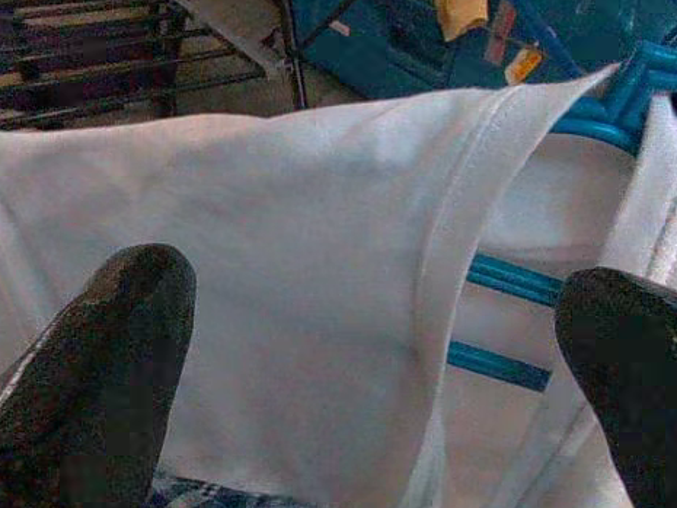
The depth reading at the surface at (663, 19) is 22 in.
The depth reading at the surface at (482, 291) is 8 in.
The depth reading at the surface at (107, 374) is 3 in.
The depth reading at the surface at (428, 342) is 8 in.
